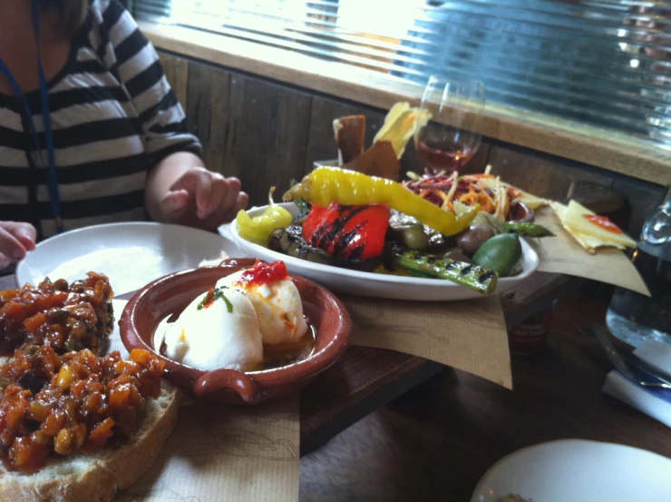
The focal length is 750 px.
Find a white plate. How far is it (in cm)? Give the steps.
Location: (374, 279)
Edges: (219, 232), (527, 276)
Size in the image = √((527 − 219)² + (276 − 232)²) = 311 px
Actual size ≈ 23.1 cm
Depth = focal length × actual size / size in the image = 750 × 23.1 / 311 = 55.7 cm
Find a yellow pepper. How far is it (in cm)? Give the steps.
Location: (375, 194)
Edges: (303, 180), (471, 220)
Size in the image = √((471 − 303)² + (220 − 180)²) = 173 px
Actual size ≈ 13.7 cm
Depth = focal length × actual size / size in the image = 750 × 13.7 / 173 = 59.4 cm
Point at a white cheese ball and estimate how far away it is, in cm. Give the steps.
Location: (217, 335)
Edges: (165, 339), (259, 331)
Size in the image = √((259 − 165)² + (339 − 331)²) = 94 px
Actual size ≈ 5.7 cm
Depth = focal length × actual size / size in the image = 750 × 5.7 / 94 = 45.5 cm
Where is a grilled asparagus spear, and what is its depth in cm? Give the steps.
Location: (446, 269)
Edges: (389, 251), (495, 283)
Size in the image = √((495 − 389)² + (283 − 251)²) = 111 px
Actual size ≈ 8.3 cm
Depth = focal length × actual size / size in the image = 750 × 8.3 / 111 = 56.1 cm
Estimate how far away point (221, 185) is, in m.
0.76
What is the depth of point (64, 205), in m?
0.81
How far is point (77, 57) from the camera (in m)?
0.80
